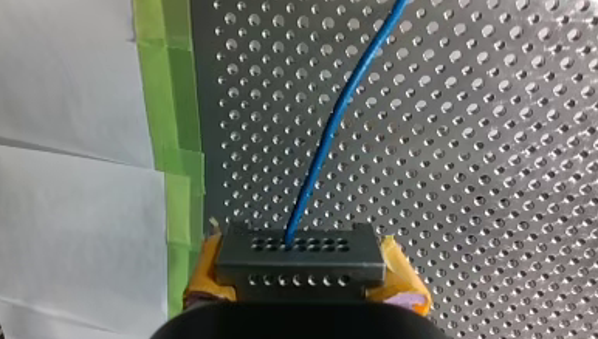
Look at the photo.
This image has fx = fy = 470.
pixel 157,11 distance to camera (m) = 0.392
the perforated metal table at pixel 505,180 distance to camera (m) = 0.401
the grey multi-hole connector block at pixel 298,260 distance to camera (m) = 0.113
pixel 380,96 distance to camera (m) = 0.387
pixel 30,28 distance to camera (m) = 0.423
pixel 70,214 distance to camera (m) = 0.506
